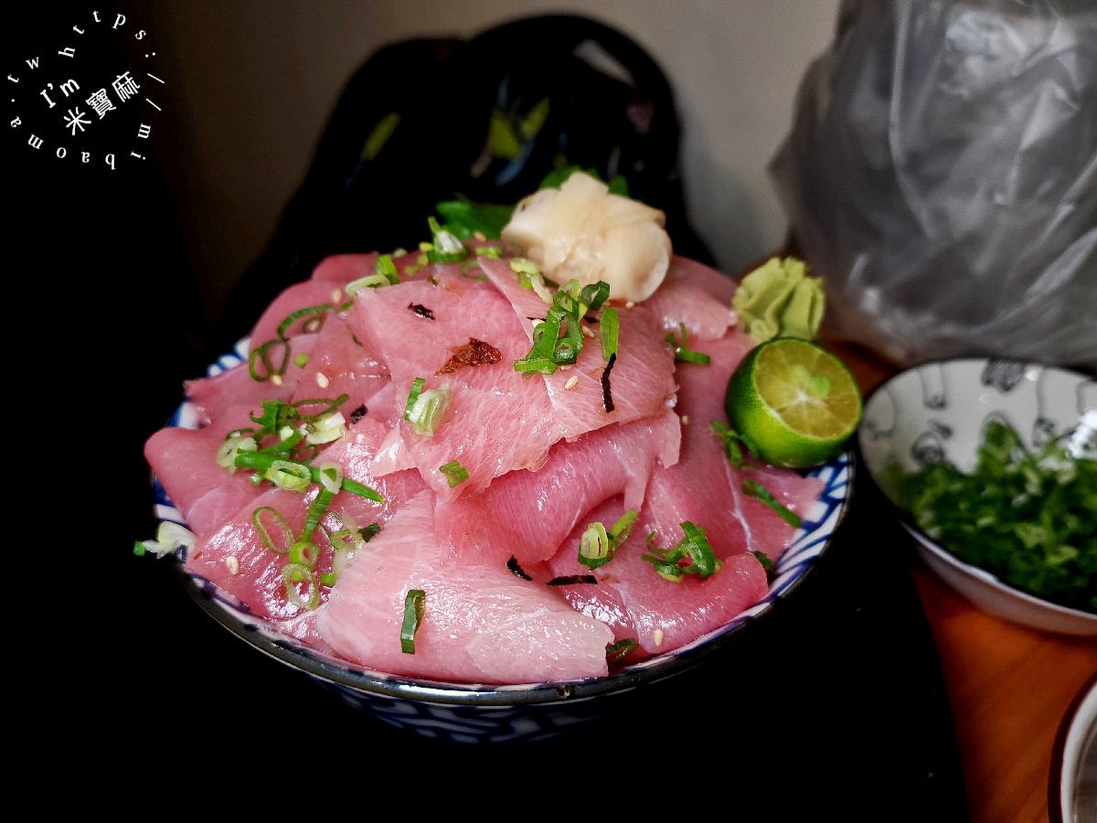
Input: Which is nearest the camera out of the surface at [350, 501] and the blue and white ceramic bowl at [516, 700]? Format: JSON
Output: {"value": "blue and white ceramic bowl at [516, 700]"}
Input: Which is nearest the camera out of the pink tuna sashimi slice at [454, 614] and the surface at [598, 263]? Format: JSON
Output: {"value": "pink tuna sashimi slice at [454, 614]"}
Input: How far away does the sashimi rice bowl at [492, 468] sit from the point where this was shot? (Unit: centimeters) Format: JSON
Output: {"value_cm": 19.3}
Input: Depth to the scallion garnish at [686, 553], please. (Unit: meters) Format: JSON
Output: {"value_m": 0.207}
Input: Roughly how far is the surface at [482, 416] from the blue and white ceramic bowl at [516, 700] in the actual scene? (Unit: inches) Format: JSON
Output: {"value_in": 2.4}
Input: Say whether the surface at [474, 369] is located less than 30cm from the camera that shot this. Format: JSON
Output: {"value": true}
